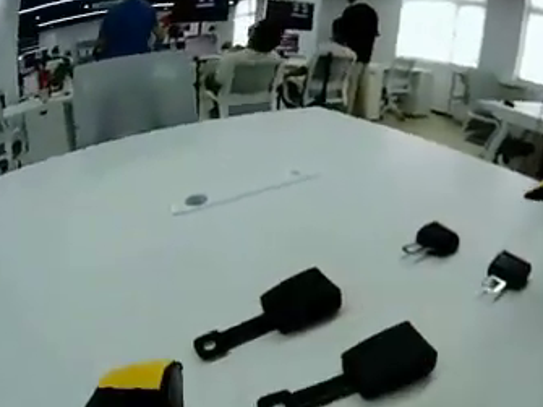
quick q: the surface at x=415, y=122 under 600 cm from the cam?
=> yes
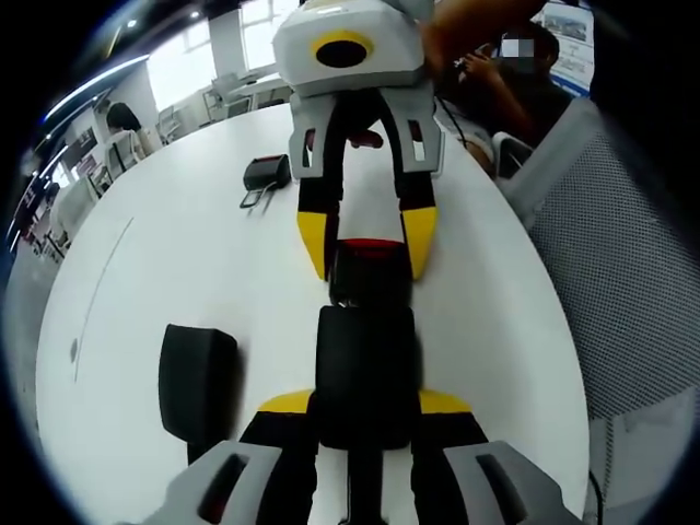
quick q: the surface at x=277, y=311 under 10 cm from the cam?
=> no
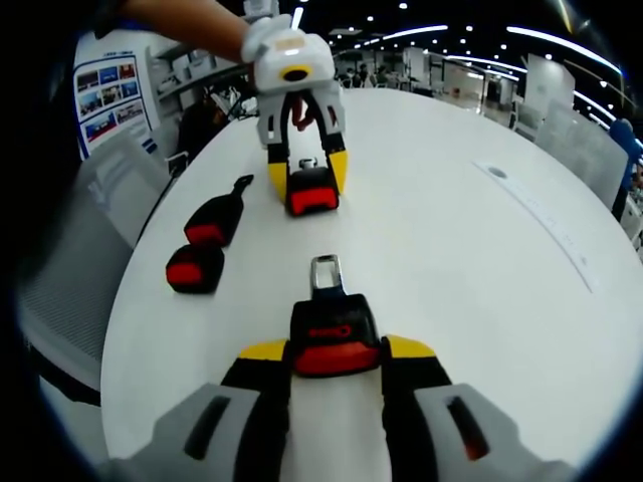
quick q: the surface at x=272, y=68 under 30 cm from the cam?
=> yes
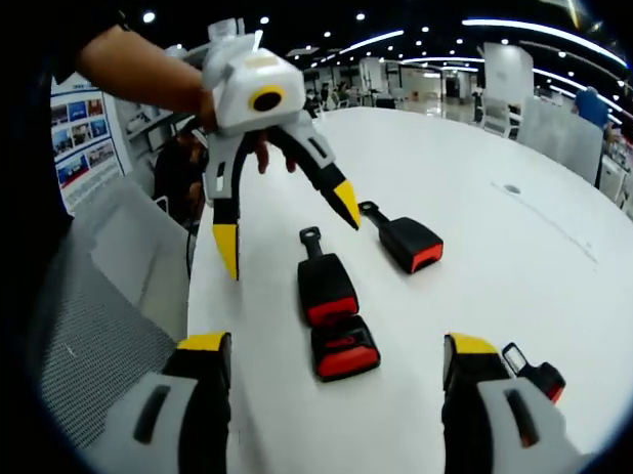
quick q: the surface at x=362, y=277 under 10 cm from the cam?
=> no
